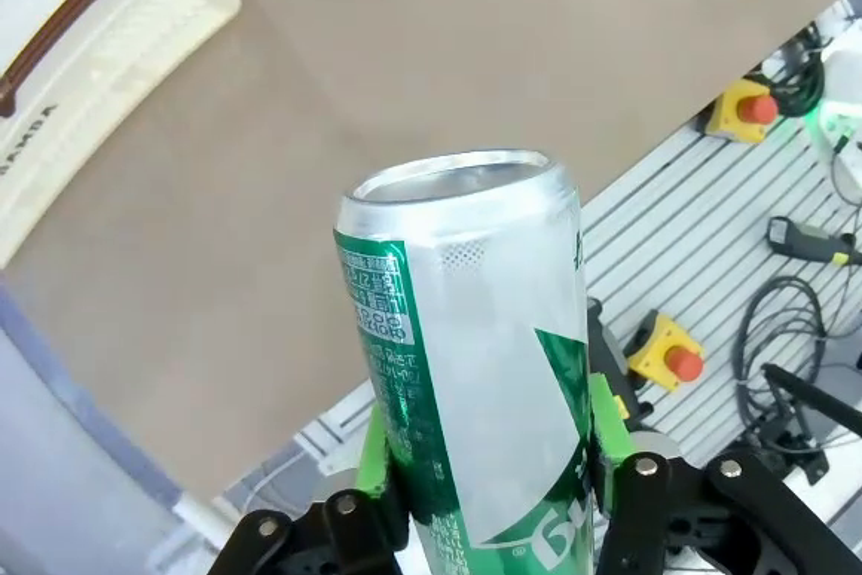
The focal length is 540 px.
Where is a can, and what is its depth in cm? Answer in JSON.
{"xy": [461, 245], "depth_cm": 9.6}
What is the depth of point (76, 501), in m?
1.291
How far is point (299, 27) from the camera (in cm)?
42.3
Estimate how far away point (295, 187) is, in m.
0.456
